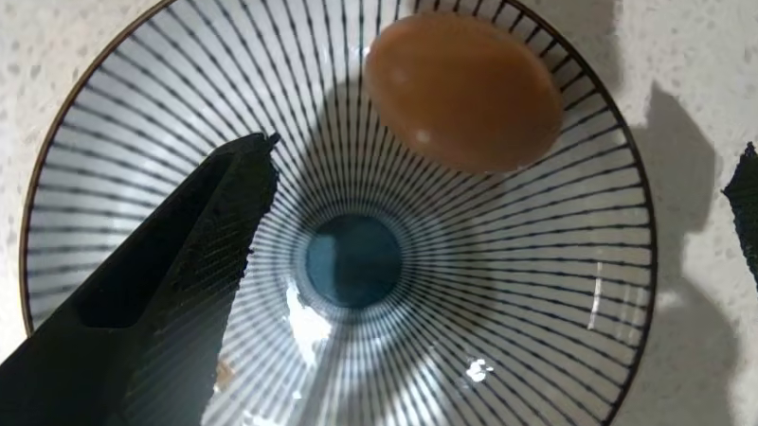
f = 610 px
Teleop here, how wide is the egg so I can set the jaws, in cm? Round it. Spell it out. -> four centimetres
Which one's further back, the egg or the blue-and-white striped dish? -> the blue-and-white striped dish
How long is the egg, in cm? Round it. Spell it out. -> six centimetres
